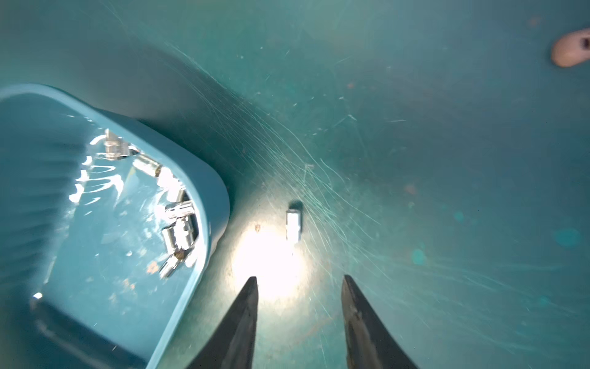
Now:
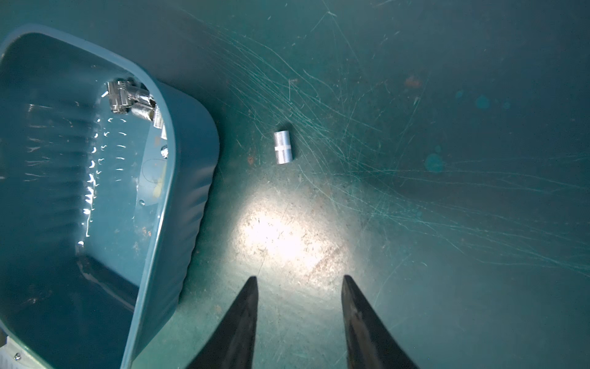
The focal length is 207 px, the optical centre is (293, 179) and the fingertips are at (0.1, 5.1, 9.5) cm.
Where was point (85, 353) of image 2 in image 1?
out of view
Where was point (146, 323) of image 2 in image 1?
out of view
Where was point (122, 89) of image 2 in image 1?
[123, 139]
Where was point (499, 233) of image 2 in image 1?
[457, 315]
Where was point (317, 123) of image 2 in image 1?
[327, 207]
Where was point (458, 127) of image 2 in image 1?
[438, 232]
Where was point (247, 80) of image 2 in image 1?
[265, 155]
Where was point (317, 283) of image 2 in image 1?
[312, 342]
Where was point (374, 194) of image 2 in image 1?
[367, 275]
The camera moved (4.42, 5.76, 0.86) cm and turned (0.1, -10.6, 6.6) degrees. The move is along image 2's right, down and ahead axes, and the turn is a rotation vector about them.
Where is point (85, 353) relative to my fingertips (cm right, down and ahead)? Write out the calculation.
In image 1: out of view, so can't triangulate
Estimated depth ≈ 18.4 cm
Right of the camera ≈ -18.5 cm
Down from the camera ≈ 14.5 cm
Offset = (right, down, depth) - fingertips = (-18.5, 14.5, 18.4) - (0.1, 5.1, 9.5) = (-18.6, 9.4, 8.9) cm
Would closing now pinch that exact spot? no
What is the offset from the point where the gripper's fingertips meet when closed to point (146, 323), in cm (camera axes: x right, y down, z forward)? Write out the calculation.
In image 1: out of view, so can't triangulate
Estimated depth ≈ 15.5 cm
Right of the camera ≈ -11.0 cm
Down from the camera ≈ 10.1 cm
Offset = (right, down, depth) - fingertips = (-11.0, 10.1, 15.5) - (0.1, 5.1, 9.5) = (-11.1, 5.0, 6.0) cm
Would closing now pinch that exact spot? no
